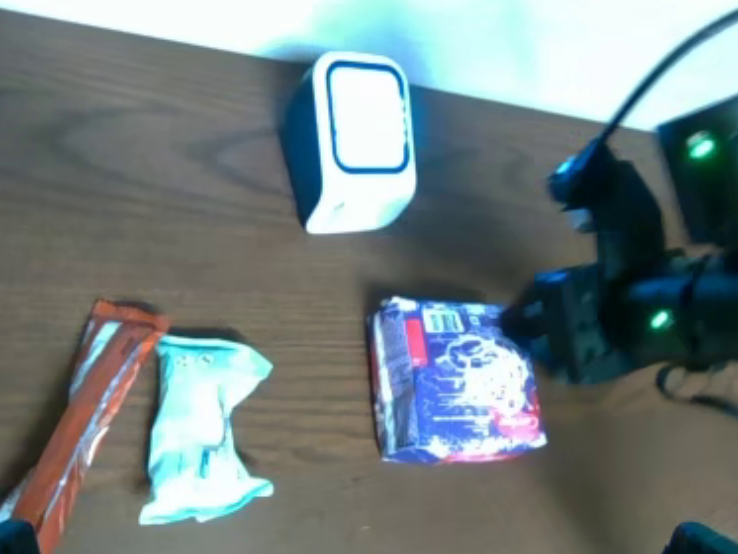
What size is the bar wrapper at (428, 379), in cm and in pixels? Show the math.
Actual size: about 12.5 cm
Edges: (372, 383), (532, 372)
Size in the image = sqrt((532 - 372)^2 + (383 - 372)^2) = 160 px
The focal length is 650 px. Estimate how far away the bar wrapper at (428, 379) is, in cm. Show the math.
Distance from the camera = focal length * actual size / size in the image = 650 * 12.5 / 160 = 50.8 cm
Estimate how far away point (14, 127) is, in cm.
44.0
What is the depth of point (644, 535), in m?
0.621
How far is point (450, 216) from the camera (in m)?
0.616
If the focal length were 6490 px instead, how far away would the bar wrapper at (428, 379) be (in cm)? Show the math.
Distance from the camera = focal length * actual size / size in the image = 6490 * 12.5 / 160 = 507.0 cm
